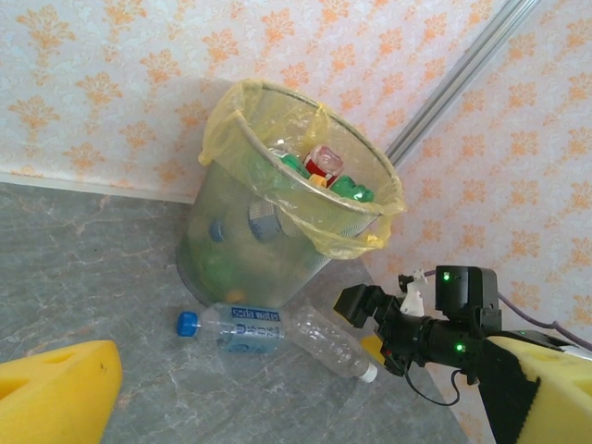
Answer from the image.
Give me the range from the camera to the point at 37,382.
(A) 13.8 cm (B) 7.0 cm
(B)
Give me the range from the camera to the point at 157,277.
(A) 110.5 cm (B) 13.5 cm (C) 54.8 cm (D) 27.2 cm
(C)
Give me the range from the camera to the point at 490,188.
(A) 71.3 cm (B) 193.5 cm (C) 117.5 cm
(A)
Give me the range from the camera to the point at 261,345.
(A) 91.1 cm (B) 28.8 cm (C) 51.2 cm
(C)
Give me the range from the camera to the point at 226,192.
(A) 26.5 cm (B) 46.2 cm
(B)
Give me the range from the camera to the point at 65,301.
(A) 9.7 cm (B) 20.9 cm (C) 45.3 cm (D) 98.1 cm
(C)
